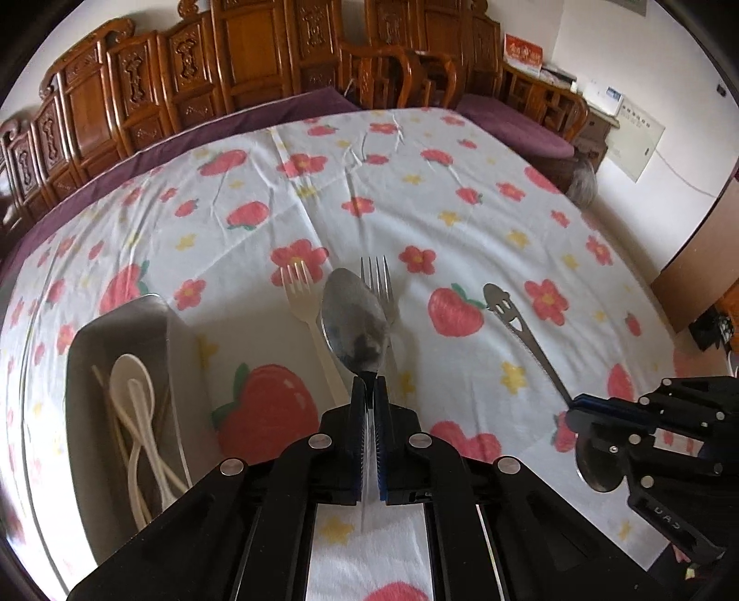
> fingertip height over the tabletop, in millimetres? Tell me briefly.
The drop is 64 mm.
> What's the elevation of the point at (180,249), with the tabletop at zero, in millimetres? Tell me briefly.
It's 0 mm up.
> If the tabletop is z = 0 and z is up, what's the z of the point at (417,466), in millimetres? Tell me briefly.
Its height is 110 mm.
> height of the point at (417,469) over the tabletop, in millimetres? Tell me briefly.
It's 110 mm up.
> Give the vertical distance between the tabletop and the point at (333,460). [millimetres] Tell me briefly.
It's 107 mm up.
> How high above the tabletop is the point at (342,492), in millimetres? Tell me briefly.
Its height is 114 mm.
